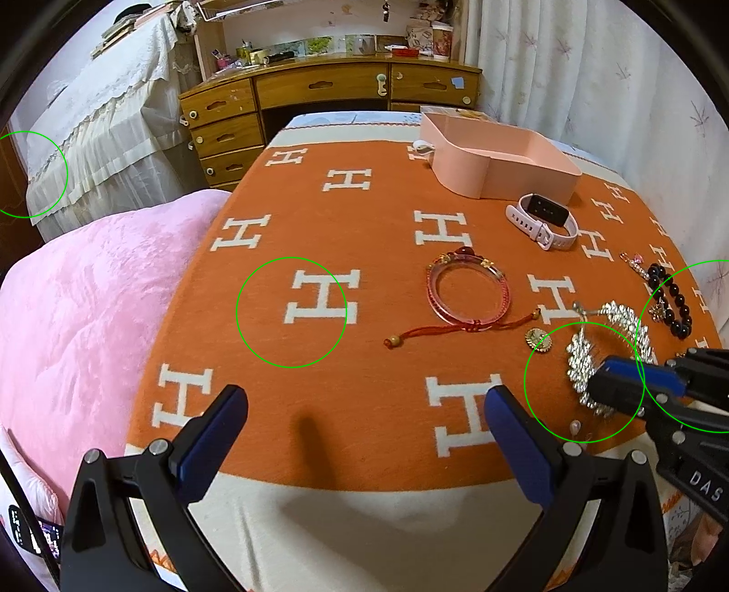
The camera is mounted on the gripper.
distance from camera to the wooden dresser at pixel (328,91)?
Roughly 0.791 meters
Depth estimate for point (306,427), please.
Roughly 0.136 meters
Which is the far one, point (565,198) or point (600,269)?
Point (565,198)
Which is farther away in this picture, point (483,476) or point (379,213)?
Point (379,213)
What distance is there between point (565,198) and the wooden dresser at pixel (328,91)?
Roughly 0.936 meters
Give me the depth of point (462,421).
Roughly 0.135 meters
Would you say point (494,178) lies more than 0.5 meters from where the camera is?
No
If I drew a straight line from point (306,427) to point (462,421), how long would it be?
Roughly 0.083 meters
